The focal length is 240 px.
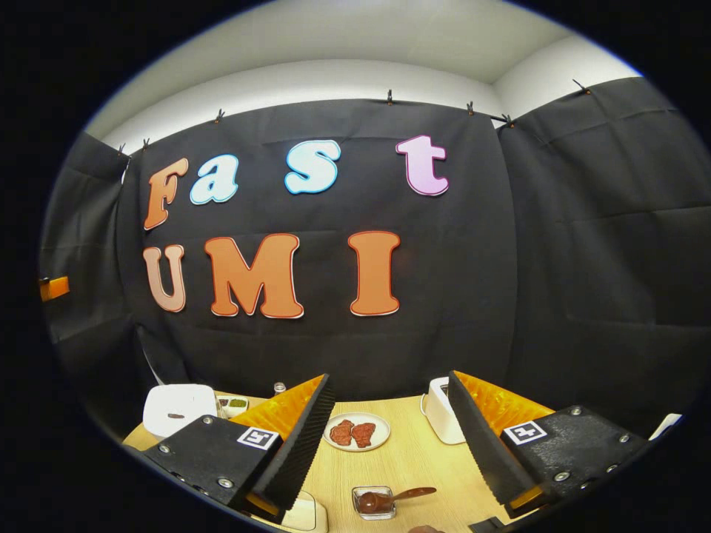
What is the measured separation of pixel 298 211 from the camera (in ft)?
2.387

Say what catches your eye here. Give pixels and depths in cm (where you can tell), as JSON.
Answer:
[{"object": "cooker", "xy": [177, 409]}, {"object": "toaster", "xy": [441, 420], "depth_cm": 44.0}, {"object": "small clear holder", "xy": [370, 503]}, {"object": "plate", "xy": [356, 431], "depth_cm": 52.4}]

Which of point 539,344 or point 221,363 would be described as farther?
point 221,363

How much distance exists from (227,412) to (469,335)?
38.00 inches

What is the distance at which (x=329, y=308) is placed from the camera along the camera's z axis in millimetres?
755

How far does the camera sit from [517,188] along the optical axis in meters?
0.747

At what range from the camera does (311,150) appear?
2.332 feet

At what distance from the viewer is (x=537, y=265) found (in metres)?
0.667

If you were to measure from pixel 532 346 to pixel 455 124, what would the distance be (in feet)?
3.405

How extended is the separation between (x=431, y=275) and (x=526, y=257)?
0.391 meters

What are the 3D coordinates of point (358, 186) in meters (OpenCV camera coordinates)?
(0.003, -0.292, 0.729)

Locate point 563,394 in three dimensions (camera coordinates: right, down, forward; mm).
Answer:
(675, 495, 434)

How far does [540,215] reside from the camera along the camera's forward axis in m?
0.645

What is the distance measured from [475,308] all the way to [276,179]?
0.870 meters

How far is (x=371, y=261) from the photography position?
0.749 meters

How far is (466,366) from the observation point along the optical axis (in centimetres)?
79.1
